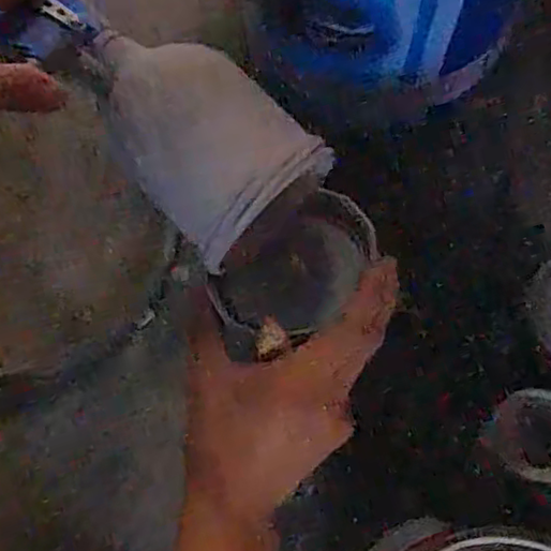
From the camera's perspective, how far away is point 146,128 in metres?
0.38

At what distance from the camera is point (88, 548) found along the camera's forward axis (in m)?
0.39

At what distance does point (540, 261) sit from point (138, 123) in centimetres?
36.5

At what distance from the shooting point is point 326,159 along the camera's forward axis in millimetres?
398

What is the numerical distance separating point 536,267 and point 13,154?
0.41m

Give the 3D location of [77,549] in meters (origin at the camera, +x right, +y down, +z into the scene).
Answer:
(-0.108, 0.151, 0.391)

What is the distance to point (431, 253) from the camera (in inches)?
23.10

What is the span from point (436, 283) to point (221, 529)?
279 mm

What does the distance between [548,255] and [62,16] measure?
417 mm

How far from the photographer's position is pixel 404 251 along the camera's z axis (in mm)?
587

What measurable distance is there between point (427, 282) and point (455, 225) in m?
0.06

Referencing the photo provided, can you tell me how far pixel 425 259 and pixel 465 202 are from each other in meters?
0.06

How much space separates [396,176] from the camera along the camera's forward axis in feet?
1.95

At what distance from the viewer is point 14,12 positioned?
0.37m

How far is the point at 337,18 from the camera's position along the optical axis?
20.37 inches

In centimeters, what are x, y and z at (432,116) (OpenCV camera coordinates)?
(13.8, -13.9, 59.3)

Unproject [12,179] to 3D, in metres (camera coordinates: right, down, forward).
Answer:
(-0.138, -0.051, 0.374)

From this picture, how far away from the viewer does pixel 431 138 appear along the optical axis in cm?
59.4
